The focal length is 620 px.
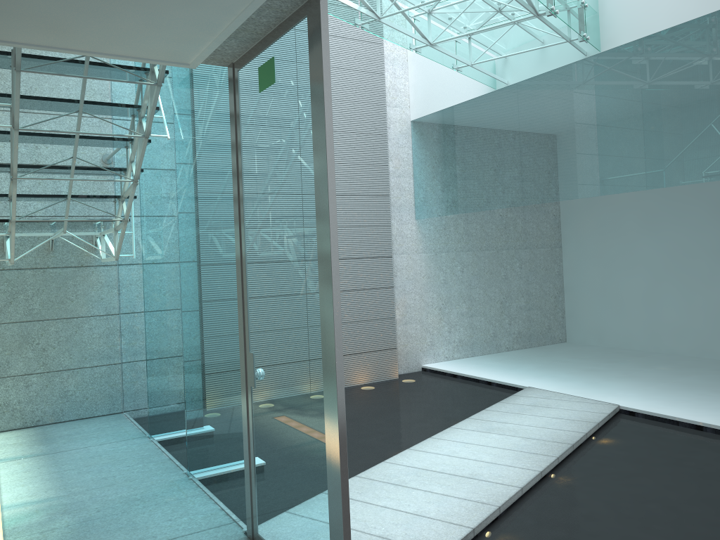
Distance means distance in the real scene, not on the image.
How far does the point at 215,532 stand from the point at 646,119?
3.80 m

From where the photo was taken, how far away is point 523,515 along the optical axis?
2.93 m

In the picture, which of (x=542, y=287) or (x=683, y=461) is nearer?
(x=683, y=461)

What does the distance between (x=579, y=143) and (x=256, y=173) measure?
10.6 feet

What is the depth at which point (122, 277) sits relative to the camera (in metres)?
4.95

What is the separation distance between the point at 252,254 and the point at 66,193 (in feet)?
10.1

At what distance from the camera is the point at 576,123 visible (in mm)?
4909

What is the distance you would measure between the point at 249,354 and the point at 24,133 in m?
1.92

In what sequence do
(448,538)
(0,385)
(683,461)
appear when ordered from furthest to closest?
1. (0,385)
2. (683,461)
3. (448,538)

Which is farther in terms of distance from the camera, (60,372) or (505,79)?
(505,79)

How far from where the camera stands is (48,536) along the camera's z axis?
2787 millimetres

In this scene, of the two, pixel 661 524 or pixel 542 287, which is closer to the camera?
pixel 661 524

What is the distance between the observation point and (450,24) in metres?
4.32

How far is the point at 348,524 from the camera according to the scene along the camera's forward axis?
197 cm

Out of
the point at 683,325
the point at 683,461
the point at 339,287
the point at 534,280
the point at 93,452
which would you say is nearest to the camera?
the point at 339,287

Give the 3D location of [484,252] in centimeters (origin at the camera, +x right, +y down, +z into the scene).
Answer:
(145, 5, 725)

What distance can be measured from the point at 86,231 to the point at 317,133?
364cm

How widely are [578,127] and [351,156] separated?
220 centimetres

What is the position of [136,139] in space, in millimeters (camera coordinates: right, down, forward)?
(-1298, -631, 3613)

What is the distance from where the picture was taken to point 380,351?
20.4ft

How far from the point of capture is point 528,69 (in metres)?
5.31

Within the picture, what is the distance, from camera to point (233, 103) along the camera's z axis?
268 centimetres

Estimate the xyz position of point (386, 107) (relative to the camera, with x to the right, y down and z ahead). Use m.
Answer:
(0.28, -1.50, 6.61)
